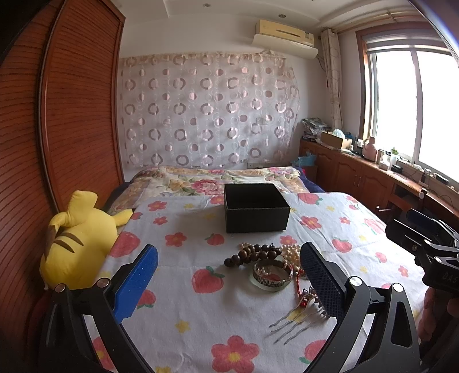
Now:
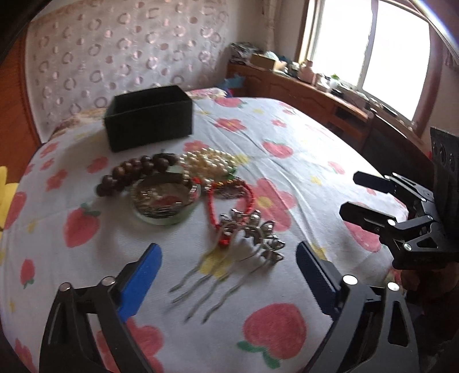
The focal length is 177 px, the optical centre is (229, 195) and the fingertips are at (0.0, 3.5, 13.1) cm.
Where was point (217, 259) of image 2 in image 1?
[298, 313]
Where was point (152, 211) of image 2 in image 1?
[267, 282]
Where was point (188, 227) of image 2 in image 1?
[283, 294]
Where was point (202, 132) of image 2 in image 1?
[291, 228]
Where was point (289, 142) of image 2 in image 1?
[350, 239]
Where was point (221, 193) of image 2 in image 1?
[303, 276]
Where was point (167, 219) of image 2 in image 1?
[273, 288]
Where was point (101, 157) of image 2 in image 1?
[217, 234]
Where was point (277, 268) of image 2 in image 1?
[329, 321]
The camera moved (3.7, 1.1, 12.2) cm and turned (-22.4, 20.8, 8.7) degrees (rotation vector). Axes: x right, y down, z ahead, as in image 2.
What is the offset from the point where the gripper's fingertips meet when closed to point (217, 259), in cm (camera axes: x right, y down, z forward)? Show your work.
Match in image 1: (298, 313)
Lens distortion: too large to triangulate
Depth by eye ≈ 13.3 cm
Right of the camera ≈ -0.9 cm
Down from the camera ≈ 5.1 cm
Offset = (right, down, depth) - fingertips = (-0.9, 5.1, 13.3) - (0.0, 3.5, 13.1) = (-0.9, 1.6, 0.2) cm
Between the fingers? maybe
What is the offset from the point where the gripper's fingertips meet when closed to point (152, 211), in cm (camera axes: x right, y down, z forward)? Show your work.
Match in image 1: (267, 282)
Lens distortion: too large to triangulate
Depth by eye ≈ 12.8 cm
Right of the camera ≈ -6.0 cm
Down from the camera ≈ 1.2 cm
Offset = (right, down, depth) - fingertips = (-6.0, 1.2, 12.8) - (0.0, 3.5, 13.1) = (-6.0, -2.3, -0.3) cm
Between the fingers? no
